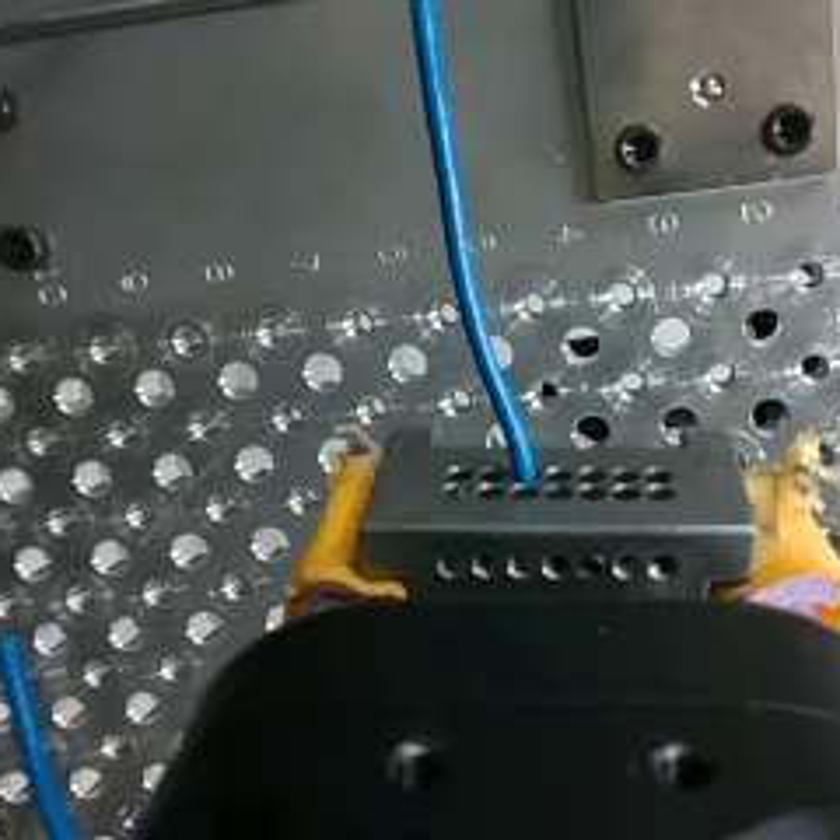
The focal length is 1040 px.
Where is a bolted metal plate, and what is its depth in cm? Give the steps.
Position in the image: (708, 75)
Opposite edges: (586, 99), (834, 99)
Size in the image = 834 − 586 = 248 px
Physical size ≈ 5.1 cm
Depth = focal length × physical size / size in the image = 1040 × 5.1 / 248 = 21.4 cm
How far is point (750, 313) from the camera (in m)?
0.229
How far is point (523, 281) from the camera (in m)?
0.232
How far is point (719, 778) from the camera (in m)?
0.071
